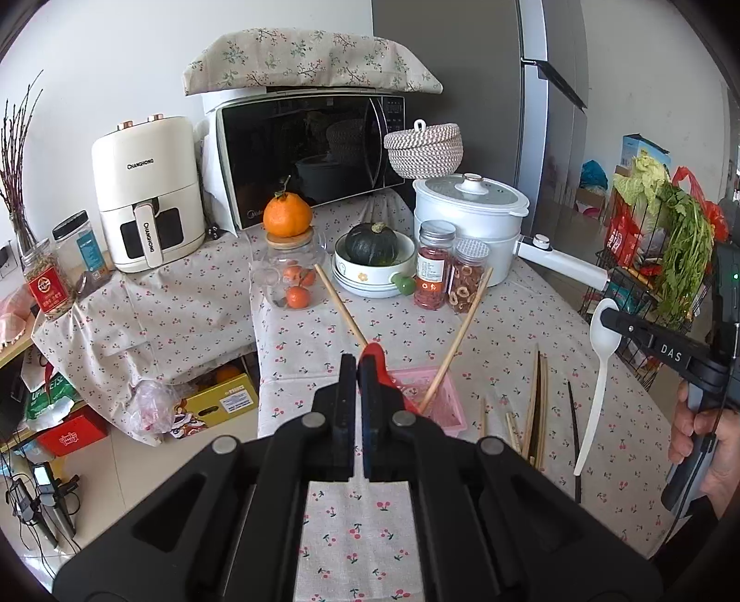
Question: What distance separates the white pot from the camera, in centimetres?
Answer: 43.4 cm.

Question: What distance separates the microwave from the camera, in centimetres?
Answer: 52.1 cm.

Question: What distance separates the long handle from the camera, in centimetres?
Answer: 43.1 cm.

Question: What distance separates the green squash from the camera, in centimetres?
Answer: 49.3 cm.

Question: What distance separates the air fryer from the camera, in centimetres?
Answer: 39.5 cm.

